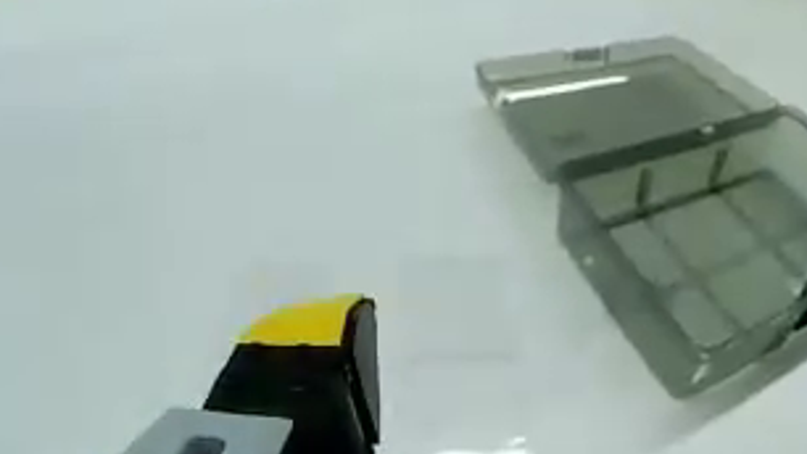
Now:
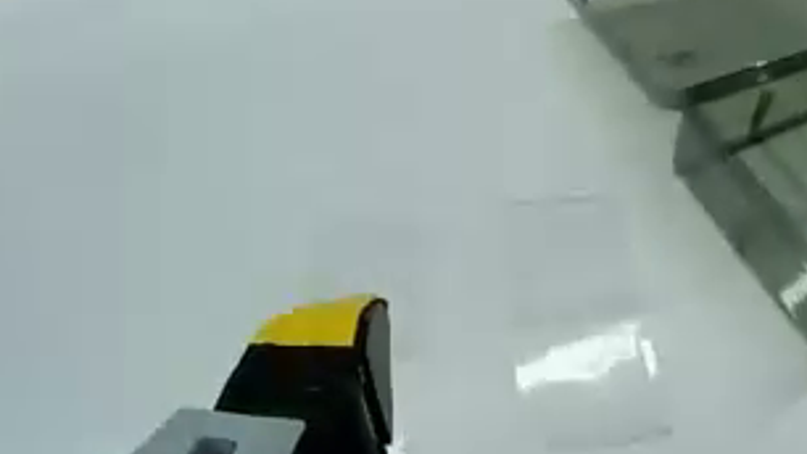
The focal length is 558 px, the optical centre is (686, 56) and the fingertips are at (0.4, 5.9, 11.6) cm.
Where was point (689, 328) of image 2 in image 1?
[561, 379]
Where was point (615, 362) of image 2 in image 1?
[492, 406]
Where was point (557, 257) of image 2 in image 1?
[449, 310]
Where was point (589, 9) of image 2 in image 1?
[496, 95]
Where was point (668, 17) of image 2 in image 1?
[569, 103]
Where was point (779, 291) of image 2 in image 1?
[646, 349]
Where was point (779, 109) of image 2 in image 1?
[663, 187]
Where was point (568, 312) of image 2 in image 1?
[454, 359]
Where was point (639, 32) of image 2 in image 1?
[537, 116]
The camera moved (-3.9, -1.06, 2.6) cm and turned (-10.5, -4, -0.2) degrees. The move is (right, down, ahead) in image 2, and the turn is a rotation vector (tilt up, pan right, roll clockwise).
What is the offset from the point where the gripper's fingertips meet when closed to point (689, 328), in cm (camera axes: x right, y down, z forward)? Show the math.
Match in image 1: (561, 379)
Lens distortion: too large to triangulate
Depth ≈ 19.6 cm
Right of the camera ≈ 0.1 cm
Down from the camera ≈ 10.4 cm
Offset = (right, down, depth) - fingertips = (0.1, 10.4, 19.6) - (0.4, 5.9, 11.6) = (-0.3, 4.5, 8.0) cm
Is that point where the fingertips would close? no
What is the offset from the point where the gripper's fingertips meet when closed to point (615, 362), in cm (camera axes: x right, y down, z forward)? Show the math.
Match in image 1: (492, 406)
Lens distortion: too large to triangulate
Depth ≈ 17.9 cm
Right of the camera ≈ -2.6 cm
Down from the camera ≈ 11.1 cm
Offset = (right, down, depth) - fingertips = (-2.6, 11.1, 17.9) - (0.4, 5.9, 11.6) = (-3.0, 5.2, 6.3) cm
Is that point where the fingertips would close? no
